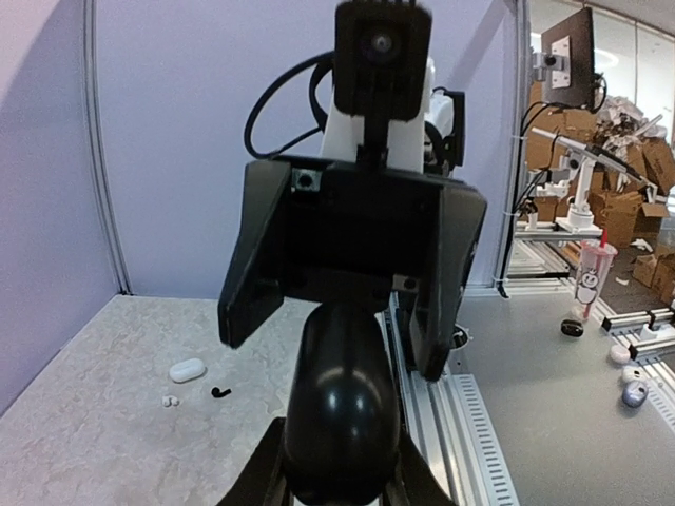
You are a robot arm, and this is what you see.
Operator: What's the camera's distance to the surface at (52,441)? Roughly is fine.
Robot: Approximately 40 centimetres.
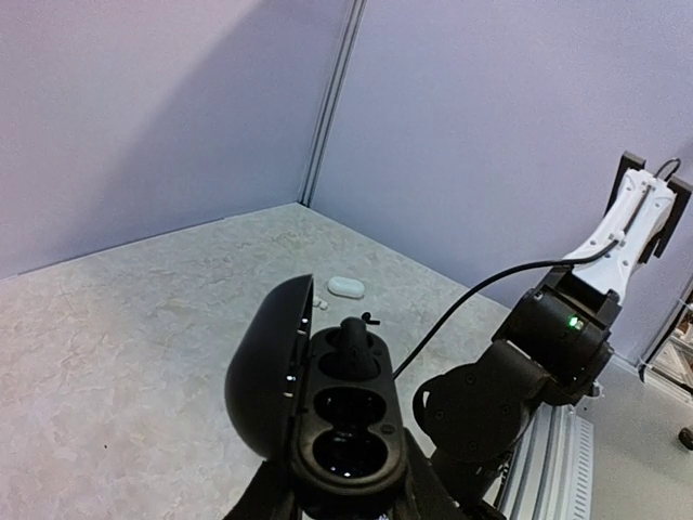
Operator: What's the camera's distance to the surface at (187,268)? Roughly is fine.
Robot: Approximately 60 centimetres.
